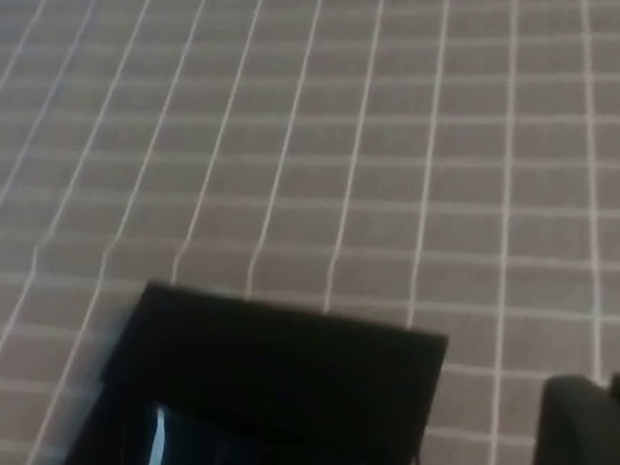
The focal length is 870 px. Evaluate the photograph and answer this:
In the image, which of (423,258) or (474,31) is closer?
(423,258)

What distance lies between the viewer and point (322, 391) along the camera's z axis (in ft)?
1.380

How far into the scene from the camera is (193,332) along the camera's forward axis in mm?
454

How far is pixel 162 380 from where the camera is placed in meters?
0.438

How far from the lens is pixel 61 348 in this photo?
50.4cm

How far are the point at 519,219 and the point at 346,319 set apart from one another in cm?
13.5

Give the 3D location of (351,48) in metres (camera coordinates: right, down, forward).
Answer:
(0.029, -0.133, 0.641)

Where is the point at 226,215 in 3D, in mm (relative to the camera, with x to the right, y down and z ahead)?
(-53, -11, 553)

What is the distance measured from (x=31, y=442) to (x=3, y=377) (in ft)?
0.164

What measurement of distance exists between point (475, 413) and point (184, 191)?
242 millimetres

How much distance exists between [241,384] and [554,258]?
193 millimetres

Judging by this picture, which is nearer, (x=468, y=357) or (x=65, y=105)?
(x=468, y=357)

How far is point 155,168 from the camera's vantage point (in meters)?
0.590

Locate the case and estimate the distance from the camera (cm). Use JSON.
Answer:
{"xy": [284, 358], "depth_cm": 43.6}

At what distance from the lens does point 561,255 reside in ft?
1.634

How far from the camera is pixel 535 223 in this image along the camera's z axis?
0.515 m

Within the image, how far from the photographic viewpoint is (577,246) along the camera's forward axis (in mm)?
500
